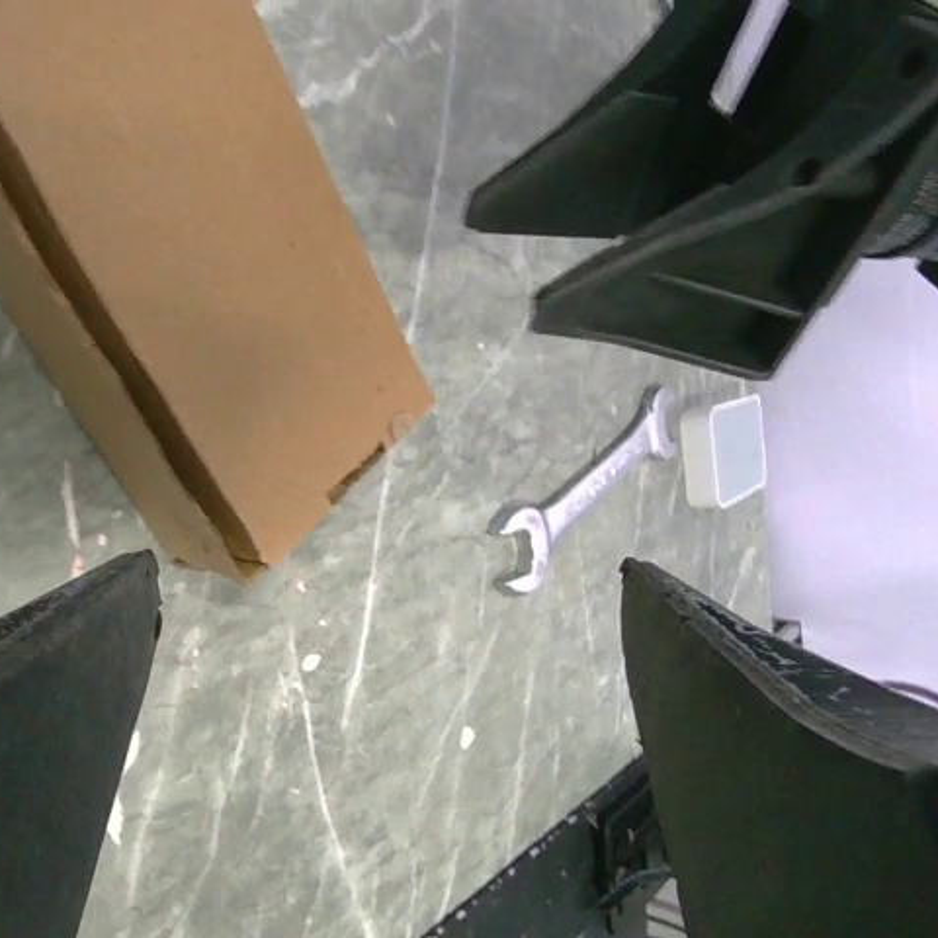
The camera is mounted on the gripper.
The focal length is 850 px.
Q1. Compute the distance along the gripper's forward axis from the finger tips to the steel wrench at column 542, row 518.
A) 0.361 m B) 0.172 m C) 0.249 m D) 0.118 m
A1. B) 0.172 m

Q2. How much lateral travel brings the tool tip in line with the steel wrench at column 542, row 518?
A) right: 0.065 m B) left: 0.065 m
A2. A) right: 0.065 m

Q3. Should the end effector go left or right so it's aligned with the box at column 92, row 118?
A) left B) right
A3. A) left

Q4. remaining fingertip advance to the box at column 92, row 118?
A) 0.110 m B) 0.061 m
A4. A) 0.110 m

